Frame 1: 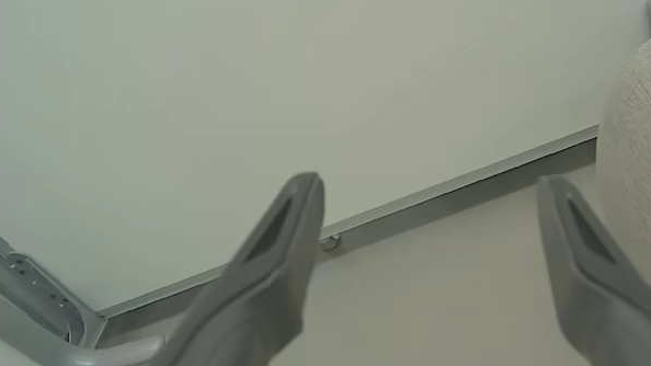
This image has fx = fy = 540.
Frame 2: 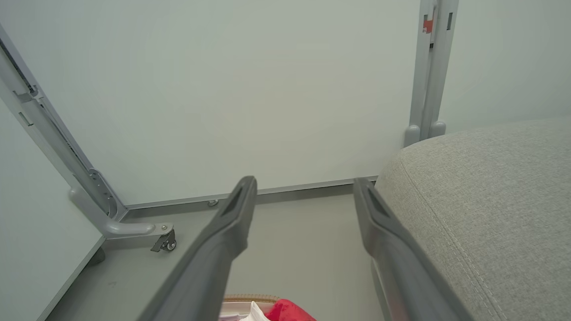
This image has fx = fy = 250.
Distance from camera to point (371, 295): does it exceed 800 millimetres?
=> Nope.
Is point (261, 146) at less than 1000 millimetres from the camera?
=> Yep.
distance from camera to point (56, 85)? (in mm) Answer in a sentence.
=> The estimated depth of point (56, 85) from the camera is 632 millimetres.
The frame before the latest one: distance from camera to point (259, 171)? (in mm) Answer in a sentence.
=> In camera coordinates, point (259, 171) has a depth of 770 millimetres.
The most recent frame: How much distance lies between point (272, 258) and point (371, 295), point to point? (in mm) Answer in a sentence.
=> Between point (272, 258) and point (371, 295), the distance is 265 millimetres.
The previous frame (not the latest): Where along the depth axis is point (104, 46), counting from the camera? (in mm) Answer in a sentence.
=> Point (104, 46) lies at roughly 671 millimetres from the camera.
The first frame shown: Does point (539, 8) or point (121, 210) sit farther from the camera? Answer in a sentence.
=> From the camera's viewpoint, the farther of point (539, 8) and point (121, 210) is point (121, 210).
